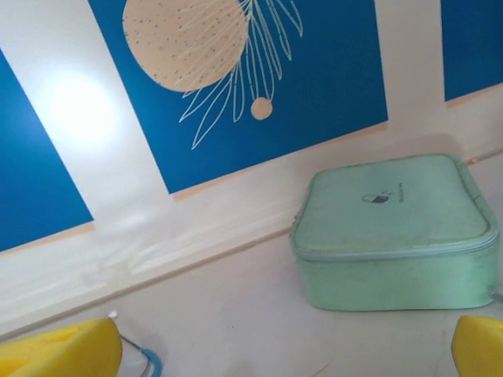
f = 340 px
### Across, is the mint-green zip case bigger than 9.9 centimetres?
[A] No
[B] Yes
[B]

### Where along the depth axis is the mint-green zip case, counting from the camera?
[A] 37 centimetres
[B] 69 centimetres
[A]

